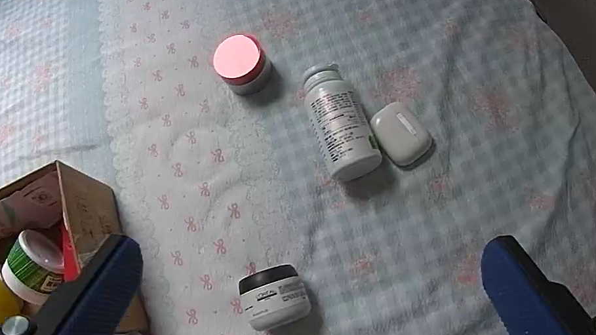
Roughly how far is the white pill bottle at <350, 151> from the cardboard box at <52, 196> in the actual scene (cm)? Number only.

31.8

